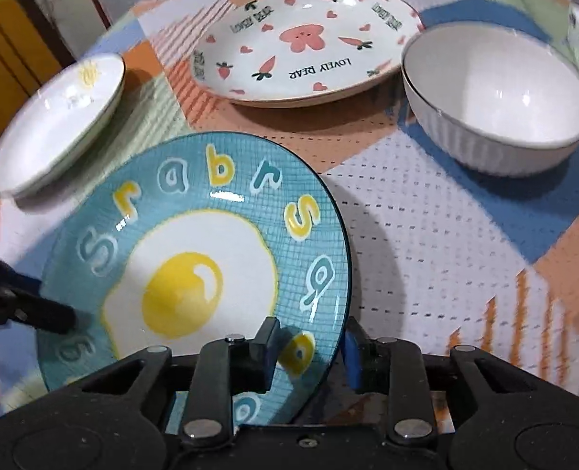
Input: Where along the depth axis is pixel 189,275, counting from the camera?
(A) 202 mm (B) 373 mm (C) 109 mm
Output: A
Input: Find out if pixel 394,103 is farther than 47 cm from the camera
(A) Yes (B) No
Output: B
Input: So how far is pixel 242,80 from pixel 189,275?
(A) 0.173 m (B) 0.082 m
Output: A
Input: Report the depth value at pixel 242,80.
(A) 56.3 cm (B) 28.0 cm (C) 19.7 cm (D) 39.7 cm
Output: B
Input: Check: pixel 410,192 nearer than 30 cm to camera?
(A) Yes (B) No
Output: A
